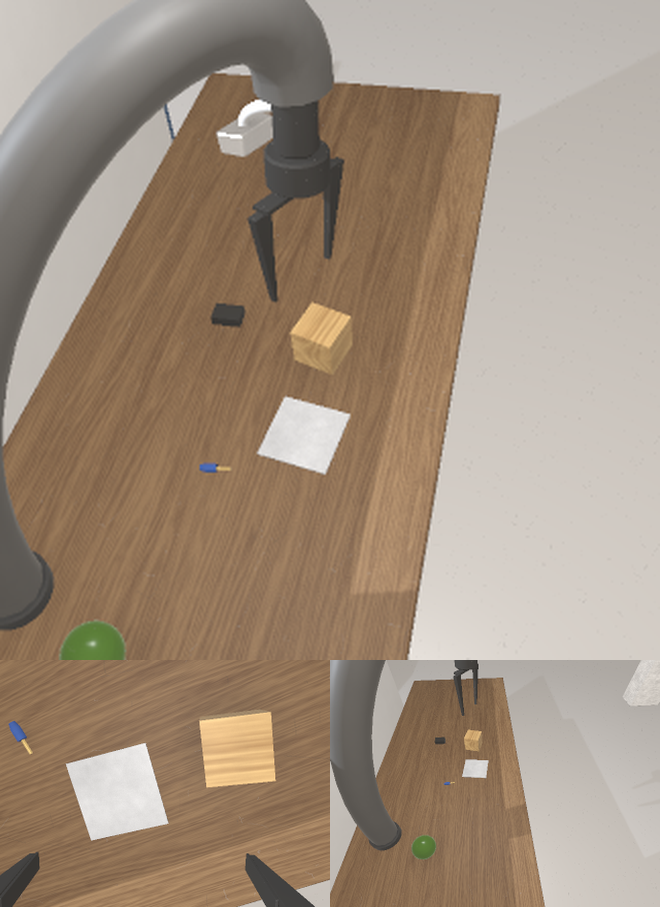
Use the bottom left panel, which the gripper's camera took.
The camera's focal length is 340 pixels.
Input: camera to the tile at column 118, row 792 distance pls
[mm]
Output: 372 millimeters
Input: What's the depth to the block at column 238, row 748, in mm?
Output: 289 millimeters
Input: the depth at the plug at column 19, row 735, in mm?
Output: 360 millimeters
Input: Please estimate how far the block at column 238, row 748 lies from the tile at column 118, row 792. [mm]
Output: 147 millimeters
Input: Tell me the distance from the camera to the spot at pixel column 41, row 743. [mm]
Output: 371 millimeters
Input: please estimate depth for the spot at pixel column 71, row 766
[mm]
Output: 371 millimeters
